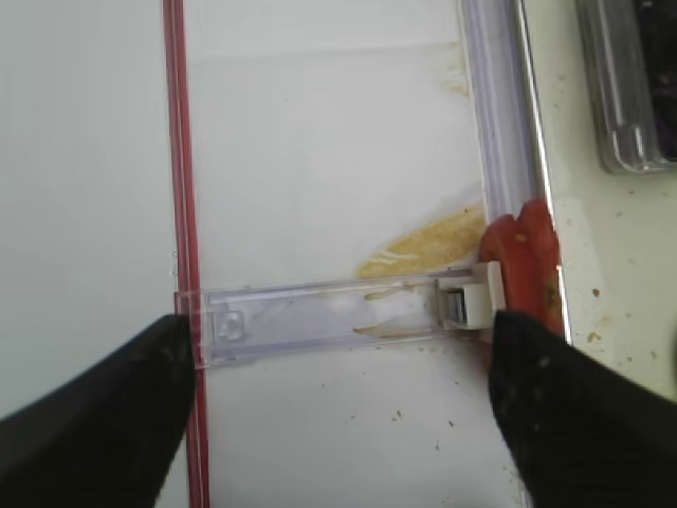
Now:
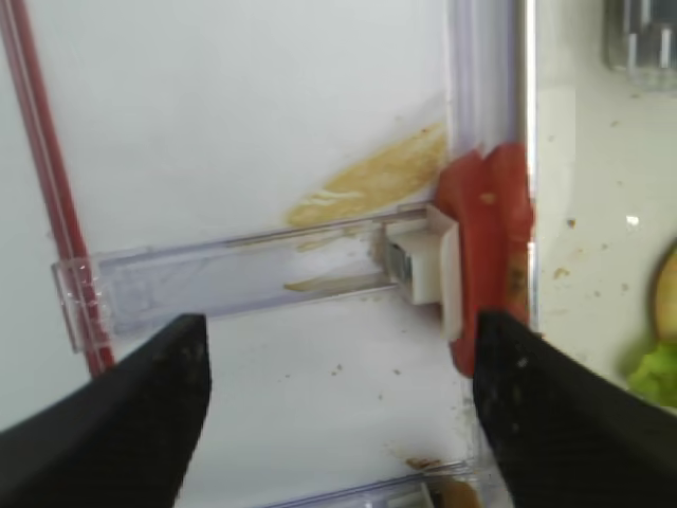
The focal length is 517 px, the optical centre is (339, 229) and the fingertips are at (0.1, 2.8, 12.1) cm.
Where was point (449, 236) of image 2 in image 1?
[493, 268]
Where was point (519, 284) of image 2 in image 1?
[553, 299]
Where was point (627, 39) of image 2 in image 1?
[611, 136]
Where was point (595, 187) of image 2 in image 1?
[612, 264]
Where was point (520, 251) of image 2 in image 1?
[552, 272]
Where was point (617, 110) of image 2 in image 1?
[619, 204]
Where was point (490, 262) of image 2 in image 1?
[528, 288]
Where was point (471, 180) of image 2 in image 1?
[506, 229]
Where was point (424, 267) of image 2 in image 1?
[475, 295]
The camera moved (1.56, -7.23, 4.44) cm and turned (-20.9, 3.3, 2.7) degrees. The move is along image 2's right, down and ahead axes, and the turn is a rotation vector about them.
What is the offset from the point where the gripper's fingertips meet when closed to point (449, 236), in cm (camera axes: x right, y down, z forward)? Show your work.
Same point in image 1: (493, 268)
Lens distortion: small
Corrected for the turn = (493, 268) rotated by (20.9, -3.3, -2.7) degrees = (464, 69)
Disparity in y = 69 - 236 = -167 px
Pixels from centre = 69 - 229 = -160 px
Depth = (focal length * move down - pixels from centre * move ahead) / disparity = (517 * (-7.23) - (-160) * 4.44) / (-167) = (-3737.91 - (-710.4)) / (-167) = -3027.51 / (-167) = 18.1 cm
Right of the camera = (x - centre x) * depth / focal length = (449 - 339) * 18.1 / 517 = 3.9 cm
Down from the camera = (y - centre y) * depth / focal length = (236 - 229) * 18.1 / 517 = 0.2 cm
Offset = (right, down, depth) - fingertips = (3.9, 0.2, 18.1) - (0.1, 2.8, 12.1) = (3.8, -2.6, 6.0) cm
If I closed now, would that point be between the fingertips? no
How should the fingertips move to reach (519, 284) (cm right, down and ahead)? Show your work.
Same point in image 1: (553, 299)
Lens distortion: small
Corrected for the turn = (553, 299) rotated by (20.9, -3.3, -2.7) degrees = (521, 99)
Disparity in y = 99 - 284 = -185 px
Pixels from centre = 99 - 229 = -130 px
Depth = (focal length * move down - pixels from centre * move ahead) / disparity = (517 * (-7.23) - (-130) * 4.44) / (-185) = (-3737.91 - (-577.2)) / (-185) = -3160.71 / (-185) = 17.1 cm
Right of the camera = (x - centre x) * depth / focal length = (519 - 339) * 17.1 / 517 = 6.0 cm
Down from the camera = (y - centre y) * depth / focal length = (284 - 229) * 17.1 / 517 = 1.8 cm
Offset = (right, down, depth) - fingertips = (6.0, 1.8, 17.1) - (0.1, 2.8, 12.1) = (5.9, -1.0, 5.0) cm
If I closed now, would that point be between the fingertips? no
